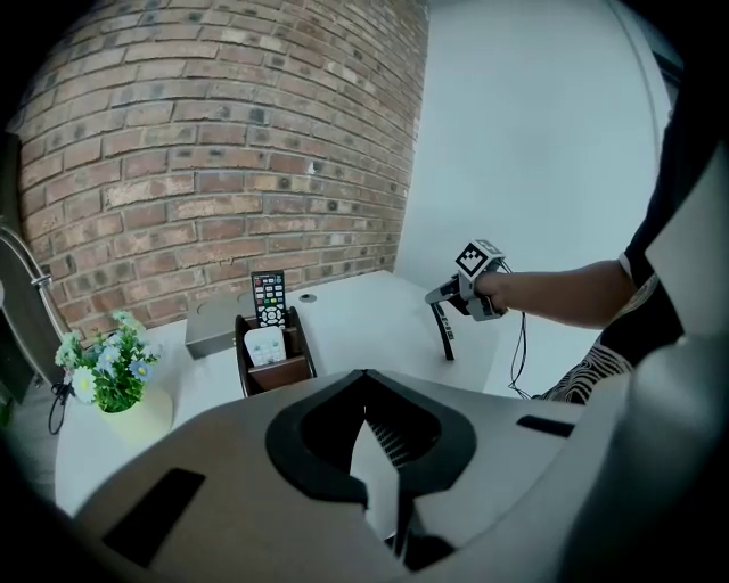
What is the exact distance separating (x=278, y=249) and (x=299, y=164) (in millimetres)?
261

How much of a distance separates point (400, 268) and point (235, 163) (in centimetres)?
85.1

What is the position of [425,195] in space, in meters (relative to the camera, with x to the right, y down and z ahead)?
(0.307, -0.450, 0.739)

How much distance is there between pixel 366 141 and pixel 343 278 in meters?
0.549

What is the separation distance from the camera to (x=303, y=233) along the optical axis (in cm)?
52.7

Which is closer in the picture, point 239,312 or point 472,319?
point 239,312

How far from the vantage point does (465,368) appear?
366 millimetres

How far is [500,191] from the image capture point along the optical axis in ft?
1.665

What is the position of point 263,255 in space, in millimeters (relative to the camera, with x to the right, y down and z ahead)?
(-290, -98, 467)

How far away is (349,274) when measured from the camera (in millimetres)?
752

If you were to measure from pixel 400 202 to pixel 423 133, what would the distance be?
0.374m

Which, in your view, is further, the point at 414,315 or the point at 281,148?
the point at 414,315

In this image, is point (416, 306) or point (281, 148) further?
point (416, 306)

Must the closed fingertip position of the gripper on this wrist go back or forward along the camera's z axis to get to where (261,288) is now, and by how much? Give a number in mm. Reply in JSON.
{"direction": "forward", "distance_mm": 129}

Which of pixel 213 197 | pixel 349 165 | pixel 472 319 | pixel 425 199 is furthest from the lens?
pixel 425 199

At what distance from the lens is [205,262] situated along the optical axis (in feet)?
1.171

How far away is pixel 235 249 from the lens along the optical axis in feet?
1.321

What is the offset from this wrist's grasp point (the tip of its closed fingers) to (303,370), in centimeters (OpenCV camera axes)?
(-9.6, 7.2, 13.2)

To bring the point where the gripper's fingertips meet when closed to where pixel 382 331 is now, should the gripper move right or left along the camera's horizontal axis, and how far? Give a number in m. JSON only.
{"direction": "right", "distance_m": 0.049}

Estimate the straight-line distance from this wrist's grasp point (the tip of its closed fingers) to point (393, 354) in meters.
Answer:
0.305

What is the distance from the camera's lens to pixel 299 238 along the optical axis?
52.4cm

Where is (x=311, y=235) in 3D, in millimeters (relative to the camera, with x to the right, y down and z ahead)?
(-166, -179, 549)

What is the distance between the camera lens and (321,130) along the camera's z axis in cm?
40.4

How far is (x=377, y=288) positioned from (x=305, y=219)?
0.378m

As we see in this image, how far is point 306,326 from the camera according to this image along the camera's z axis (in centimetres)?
43.6

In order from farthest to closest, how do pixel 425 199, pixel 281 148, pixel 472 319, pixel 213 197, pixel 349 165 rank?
pixel 425 199 > pixel 472 319 > pixel 349 165 > pixel 281 148 > pixel 213 197

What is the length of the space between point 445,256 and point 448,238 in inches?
3.34
